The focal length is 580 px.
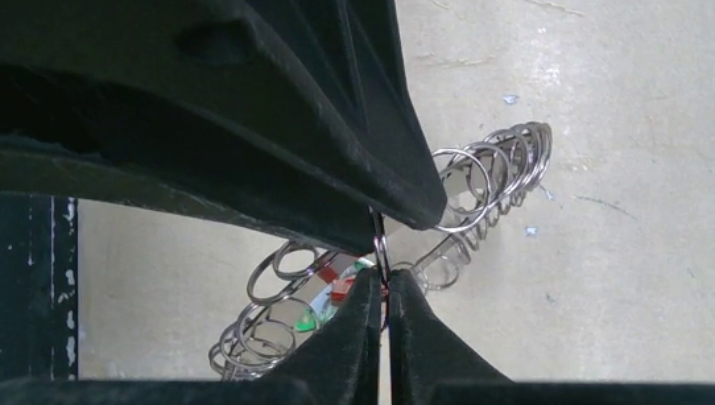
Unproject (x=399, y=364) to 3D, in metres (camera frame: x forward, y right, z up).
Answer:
(0.084, 0.006, -0.024)

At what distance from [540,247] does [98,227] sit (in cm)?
22.4

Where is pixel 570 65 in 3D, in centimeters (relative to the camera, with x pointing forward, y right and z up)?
(30.5, 11.5, 7.4)

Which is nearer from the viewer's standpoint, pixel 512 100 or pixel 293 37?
pixel 293 37

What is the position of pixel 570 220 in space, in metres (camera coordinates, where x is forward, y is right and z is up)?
(0.292, 0.111, -0.010)

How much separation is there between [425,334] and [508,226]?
20.6 centimetres

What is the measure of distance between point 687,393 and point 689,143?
1.027 ft

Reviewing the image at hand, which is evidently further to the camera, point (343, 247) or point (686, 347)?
point (686, 347)

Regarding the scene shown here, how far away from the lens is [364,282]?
13.0 cm

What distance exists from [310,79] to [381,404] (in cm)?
4.5

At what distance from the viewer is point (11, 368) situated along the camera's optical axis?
0.279 m

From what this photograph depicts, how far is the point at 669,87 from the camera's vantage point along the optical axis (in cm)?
30.2

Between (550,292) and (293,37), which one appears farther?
(550,292)

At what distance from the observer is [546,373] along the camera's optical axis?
28.1 cm

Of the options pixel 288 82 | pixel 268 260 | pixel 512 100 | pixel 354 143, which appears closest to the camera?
pixel 288 82

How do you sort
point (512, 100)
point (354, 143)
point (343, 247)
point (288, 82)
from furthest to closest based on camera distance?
point (512, 100), point (343, 247), point (354, 143), point (288, 82)

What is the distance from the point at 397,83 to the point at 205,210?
48 millimetres

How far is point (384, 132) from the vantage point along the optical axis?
11.1 cm

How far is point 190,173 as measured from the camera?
0.095 meters

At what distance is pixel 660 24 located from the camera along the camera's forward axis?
30.8cm

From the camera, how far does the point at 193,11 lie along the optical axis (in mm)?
58

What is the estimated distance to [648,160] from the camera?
29.7cm

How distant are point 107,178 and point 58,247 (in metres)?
0.231
